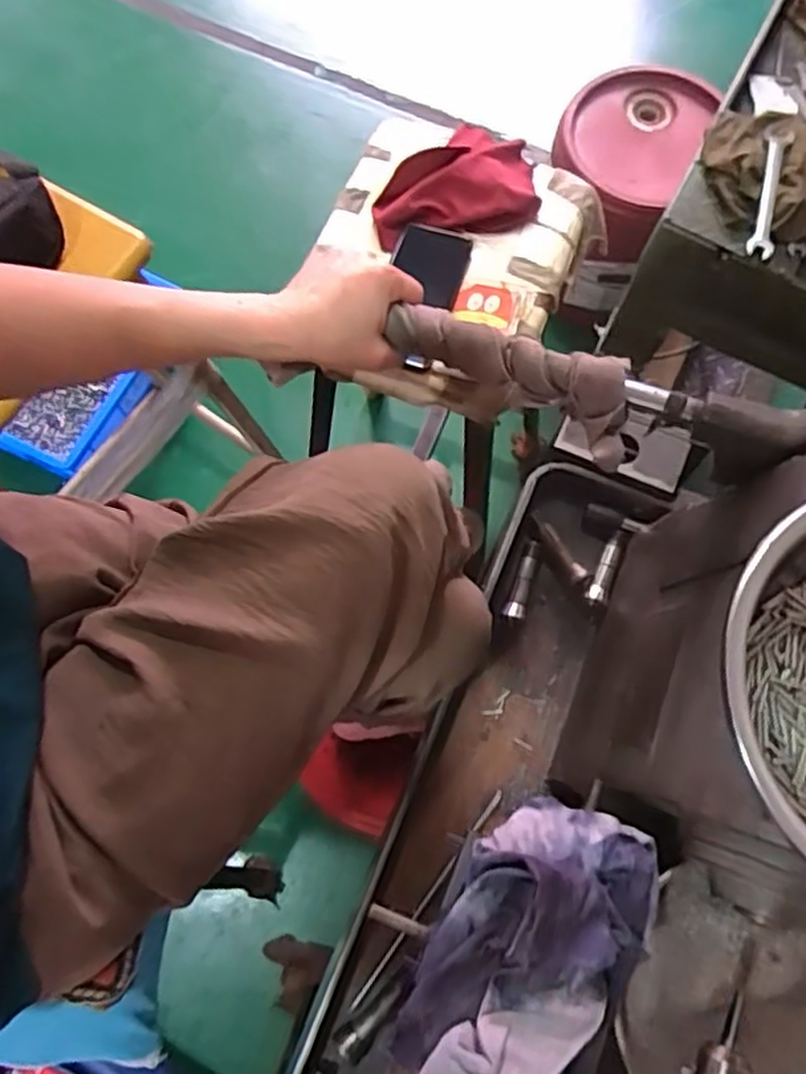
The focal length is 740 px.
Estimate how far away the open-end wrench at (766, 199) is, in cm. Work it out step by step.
Edges: (782, 138), (758, 257)
Real size across the line of sight ≈ 12.1 cm
Size in pixels = √((782 - 758)² + (257 - 138)²) = 121 px
Depth = focal length · real size / size in pixels = 740 · 12.1 / 121 = 74.0 cm
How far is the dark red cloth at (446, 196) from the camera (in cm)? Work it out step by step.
Edges: (371, 209), (533, 183)
Real size across the line of sight ≈ 17.1 cm
Size in pixels = √((533 - 371)² + (209 - 183)²) = 164 px
Depth = focal length · real size / size in pixels = 740 · 17.1 / 164 = 77.2 cm
